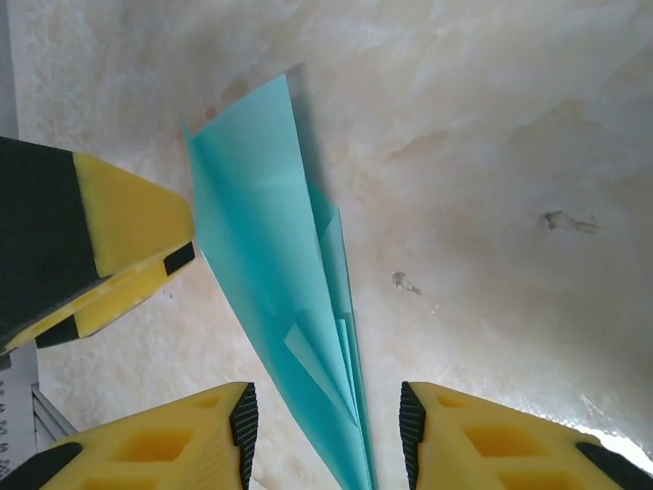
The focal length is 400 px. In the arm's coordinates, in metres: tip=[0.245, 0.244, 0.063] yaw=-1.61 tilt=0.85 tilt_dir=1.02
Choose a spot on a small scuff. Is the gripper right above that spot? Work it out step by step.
Small scuff: pixel (558, 219)
Spot straight below the gripper: (444, 348)
Gap right in the picture ~ 0.033 m
Gap up in the picture ~ 0.041 m
Picture right, in the arm's axes = (cos(yaw), sin(yaw)) = (cos(-1.61), sin(-1.61)) = (-0.039, -0.999)
Picture up, in the arm's axes = (-sin(yaw), cos(yaw)) = (0.999, -0.039)
Move = gap right * picture right + gap up * picture up = 0.033 * (-0.039, -0.999) + 0.041 * (0.999, -0.039) = (0.040, -0.035) m
Target = tip + move = (0.245, 0.244) + (0.040, -0.035) = (0.285, 0.209) m
Distance to move = sqrt(0.040**2 + (-0.035)**2) = 0.053 m
Lined up (within 0.02 m)? 0.053 >= 0.02, so no
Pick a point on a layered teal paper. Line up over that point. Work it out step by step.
Layered teal paper: pixel (268, 227)
Spot straight below the gripper: (444, 348)
Gap right in the picture ~ -0.081 m
Gap up in the picture ~ 0.039 m
Picture right, in the arm's axes = (cos(yaw), sin(yaw)) = (cos(-1.61), sin(-1.61)) = (-0.039, -0.999)
Picture up, in the arm's axes = (-sin(yaw), cos(yaw)) = (0.999, -0.039)
Move = gap right * picture right + gap up * picture up = -0.081 * (-0.039, -0.999) + 0.039 * (0.999, -0.039) = (0.042, 0.079) m
Target = tip + move = (0.245, 0.244) + (0.042, 0.079) = (0.287, 0.323) m
Distance to move = sqrt(0.042**2 + 0.079**2) = 0.089 m
Lined up before the move (within 0.02 m)? 0.089 >= 0.02, so no
